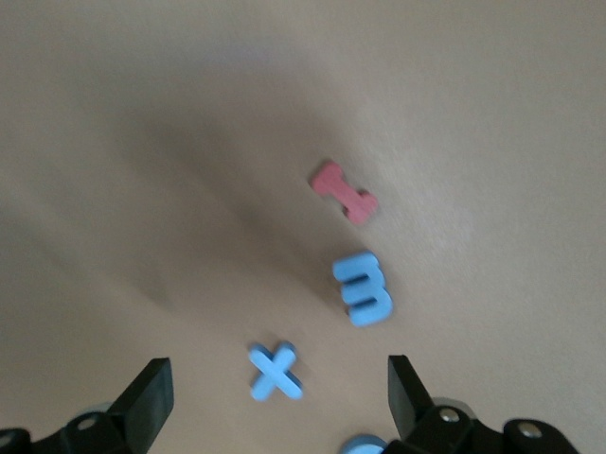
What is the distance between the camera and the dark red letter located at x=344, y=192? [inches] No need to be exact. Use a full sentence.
From the lens, the dark red letter located at x=344, y=192 is about 7 inches away.

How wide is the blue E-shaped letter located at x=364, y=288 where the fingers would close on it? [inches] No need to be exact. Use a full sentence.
From the image, the width of the blue E-shaped letter located at x=364, y=288 is estimated at 1 inch.

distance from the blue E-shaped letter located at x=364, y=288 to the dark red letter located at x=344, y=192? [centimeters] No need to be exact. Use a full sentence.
From the blue E-shaped letter located at x=364, y=288 to the dark red letter located at x=344, y=192 it is 5 centimeters.

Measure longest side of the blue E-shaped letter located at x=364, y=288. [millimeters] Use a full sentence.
Judging from the image, the blue E-shaped letter located at x=364, y=288 is about 38 millimeters long.

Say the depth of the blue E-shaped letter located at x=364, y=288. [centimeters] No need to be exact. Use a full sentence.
The blue E-shaped letter located at x=364, y=288 is at a depth of 19 centimeters.

